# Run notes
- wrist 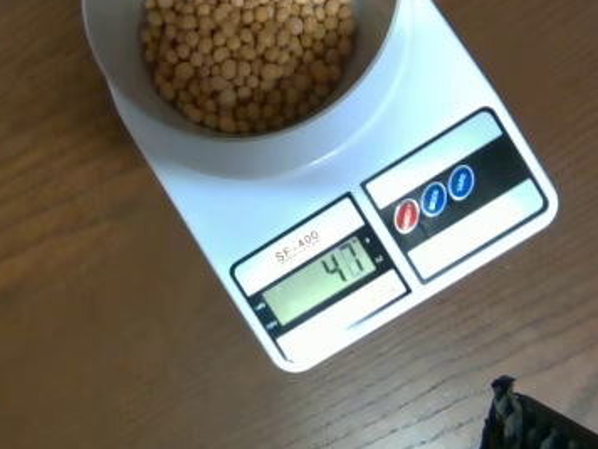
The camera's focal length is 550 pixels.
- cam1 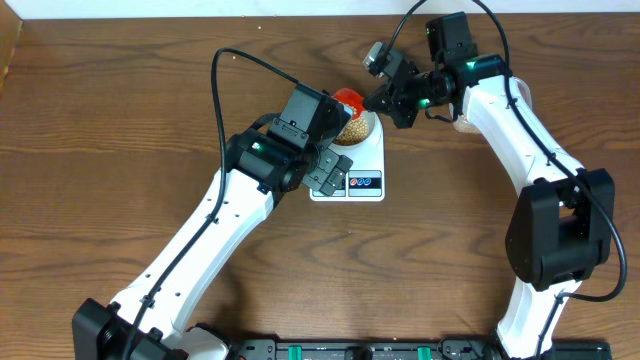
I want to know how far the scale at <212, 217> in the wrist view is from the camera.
The scale at <212, 217> in the wrist view sits about 25.7 cm away.

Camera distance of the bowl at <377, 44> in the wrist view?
20.5 cm.

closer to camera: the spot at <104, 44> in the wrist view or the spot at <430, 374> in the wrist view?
The spot at <104, 44> in the wrist view is closer to the camera.

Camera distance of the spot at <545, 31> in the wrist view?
About 28.1 cm from the camera.

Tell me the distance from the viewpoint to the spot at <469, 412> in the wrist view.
About 27.3 cm from the camera.

